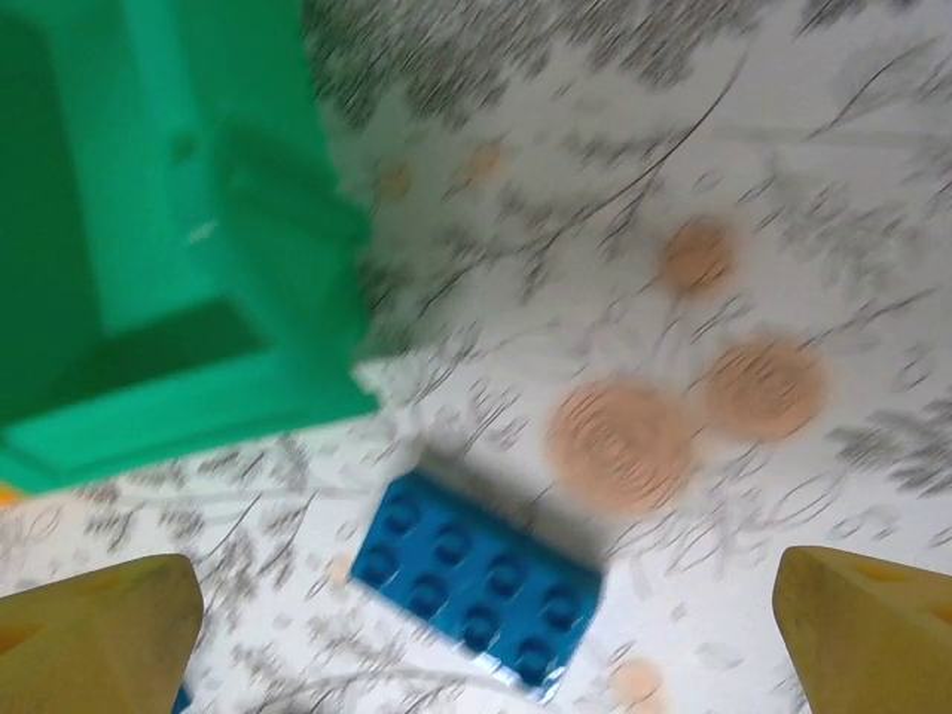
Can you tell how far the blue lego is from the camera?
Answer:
15.5 cm.
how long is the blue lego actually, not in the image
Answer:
6.4 cm.
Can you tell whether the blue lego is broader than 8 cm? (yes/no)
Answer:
No.
